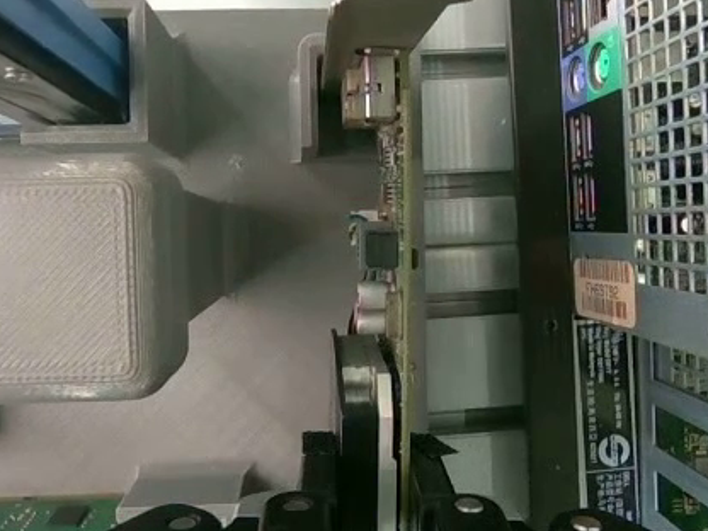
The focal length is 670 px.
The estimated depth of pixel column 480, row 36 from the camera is 22.1 cm.
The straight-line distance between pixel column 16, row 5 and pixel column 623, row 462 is 20.6 cm.
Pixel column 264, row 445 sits 21.9 cm from the camera.
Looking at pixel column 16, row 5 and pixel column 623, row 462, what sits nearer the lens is pixel column 16, row 5.
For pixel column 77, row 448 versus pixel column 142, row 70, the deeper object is pixel column 77, row 448.
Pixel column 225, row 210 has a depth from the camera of 21.5 cm.
